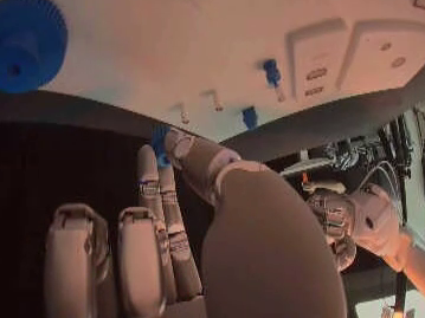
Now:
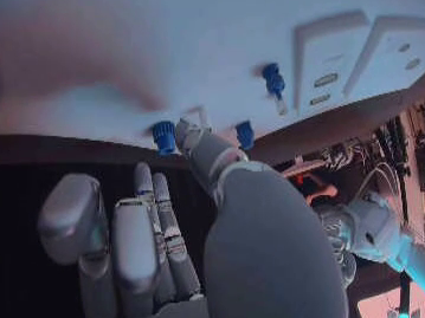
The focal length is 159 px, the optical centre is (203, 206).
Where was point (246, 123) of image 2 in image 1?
[251, 108]
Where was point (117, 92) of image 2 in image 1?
[152, 72]
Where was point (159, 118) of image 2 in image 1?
[179, 100]
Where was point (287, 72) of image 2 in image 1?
[283, 67]
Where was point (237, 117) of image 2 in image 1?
[243, 102]
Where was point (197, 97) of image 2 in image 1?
[211, 82]
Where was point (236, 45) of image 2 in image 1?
[242, 45]
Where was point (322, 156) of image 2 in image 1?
[328, 155]
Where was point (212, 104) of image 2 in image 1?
[222, 89]
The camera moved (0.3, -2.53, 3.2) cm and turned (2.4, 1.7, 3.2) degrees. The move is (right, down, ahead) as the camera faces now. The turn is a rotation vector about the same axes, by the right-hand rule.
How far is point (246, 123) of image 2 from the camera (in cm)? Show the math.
In image 1: (251, 108)
Lens distortion: too large to triangulate
Depth by eye ≈ 17.7 cm
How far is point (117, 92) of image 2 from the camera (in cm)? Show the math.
In image 1: (152, 72)
Lens distortion: too large to triangulate
Depth by eye ≈ 8.2 cm
